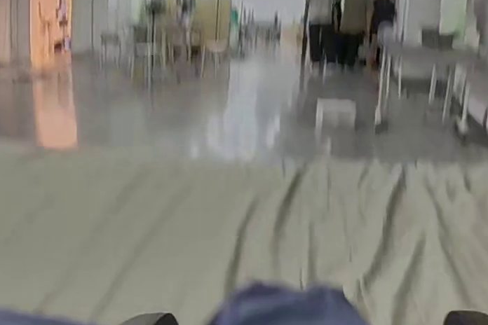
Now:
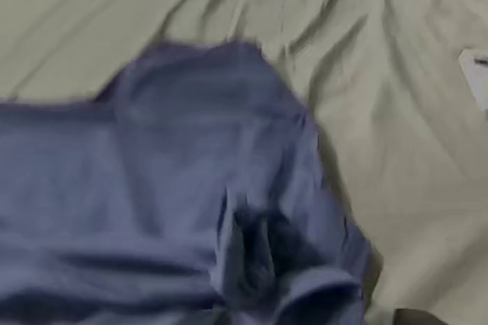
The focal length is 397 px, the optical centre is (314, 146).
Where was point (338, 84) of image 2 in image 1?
[414, 321]
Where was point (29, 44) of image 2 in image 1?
[101, 249]
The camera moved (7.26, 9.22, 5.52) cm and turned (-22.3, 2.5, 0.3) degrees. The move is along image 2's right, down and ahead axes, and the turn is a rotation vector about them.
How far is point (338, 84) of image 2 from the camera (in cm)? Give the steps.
Match in image 1: (414, 321)
Lens distortion: too large to triangulate
Depth ≈ 40.9 cm
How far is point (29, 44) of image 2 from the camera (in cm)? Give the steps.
Match in image 1: (101, 249)
Lens distortion: too large to triangulate
Depth ≈ 45.4 cm
